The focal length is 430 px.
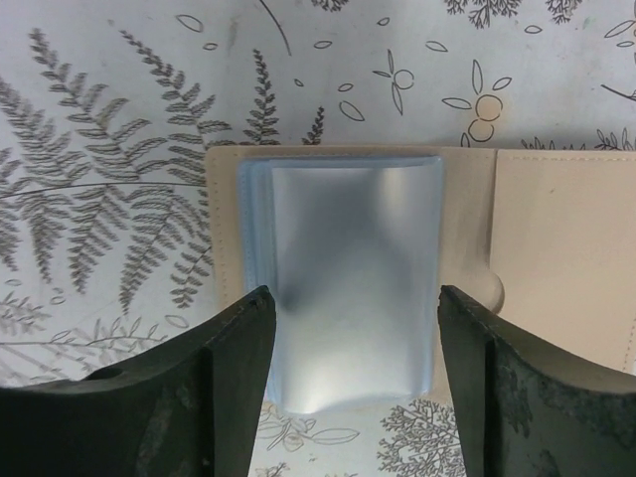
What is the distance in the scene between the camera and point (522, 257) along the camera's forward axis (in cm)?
15.1

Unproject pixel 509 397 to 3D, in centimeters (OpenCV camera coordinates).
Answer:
(3.5, 3.0, 7.6)

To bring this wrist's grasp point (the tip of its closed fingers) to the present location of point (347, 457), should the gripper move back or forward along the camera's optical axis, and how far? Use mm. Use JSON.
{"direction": "forward", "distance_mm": 43}

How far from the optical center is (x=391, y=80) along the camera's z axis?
145mm

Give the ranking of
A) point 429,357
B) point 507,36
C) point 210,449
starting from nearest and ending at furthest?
point 210,449 → point 507,36 → point 429,357

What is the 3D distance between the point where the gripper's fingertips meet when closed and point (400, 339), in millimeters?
26

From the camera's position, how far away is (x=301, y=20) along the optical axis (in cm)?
14.2

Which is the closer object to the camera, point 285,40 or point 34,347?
point 285,40

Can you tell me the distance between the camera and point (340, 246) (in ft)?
0.478

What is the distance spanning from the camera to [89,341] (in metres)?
0.181

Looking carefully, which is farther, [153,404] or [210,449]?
[210,449]

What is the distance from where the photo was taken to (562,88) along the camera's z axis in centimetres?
14.2

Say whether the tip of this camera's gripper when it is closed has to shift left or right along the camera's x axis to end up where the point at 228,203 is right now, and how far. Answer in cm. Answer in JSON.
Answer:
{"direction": "left", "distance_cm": 4.6}

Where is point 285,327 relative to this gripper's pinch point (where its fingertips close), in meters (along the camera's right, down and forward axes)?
(-0.025, 0.012, 0.006)

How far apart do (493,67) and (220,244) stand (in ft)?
0.382

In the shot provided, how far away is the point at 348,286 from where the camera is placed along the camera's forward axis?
15.0cm

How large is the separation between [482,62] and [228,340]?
0.395 feet

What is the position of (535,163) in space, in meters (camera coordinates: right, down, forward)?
(0.075, -0.026, 0.142)

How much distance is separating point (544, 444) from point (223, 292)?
0.131m

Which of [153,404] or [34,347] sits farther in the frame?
[34,347]

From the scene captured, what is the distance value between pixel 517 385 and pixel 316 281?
0.085m

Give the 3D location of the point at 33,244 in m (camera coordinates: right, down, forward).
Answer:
(-0.106, 0.002, 0.170)

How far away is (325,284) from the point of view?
149 mm

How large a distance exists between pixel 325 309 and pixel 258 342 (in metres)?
0.034

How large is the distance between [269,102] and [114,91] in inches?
2.06

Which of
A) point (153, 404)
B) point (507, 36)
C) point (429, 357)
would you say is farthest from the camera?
point (429, 357)

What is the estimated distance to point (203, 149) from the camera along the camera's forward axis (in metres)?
0.156
